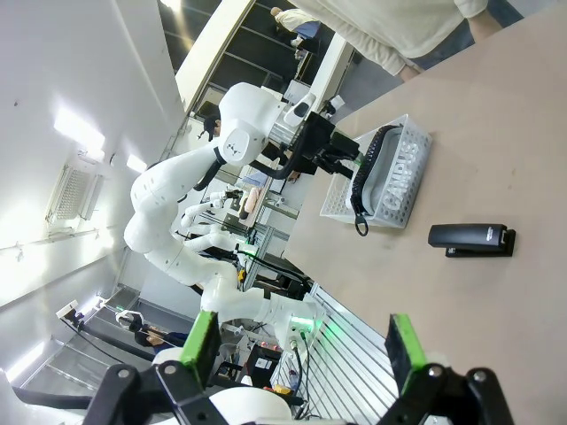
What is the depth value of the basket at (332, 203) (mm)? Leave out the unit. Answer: 808
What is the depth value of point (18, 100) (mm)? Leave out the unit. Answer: 1377
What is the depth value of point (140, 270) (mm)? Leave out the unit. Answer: 5270
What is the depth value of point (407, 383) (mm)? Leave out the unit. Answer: 92
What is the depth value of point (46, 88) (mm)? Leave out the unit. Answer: 1611
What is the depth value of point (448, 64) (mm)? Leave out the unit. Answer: 589
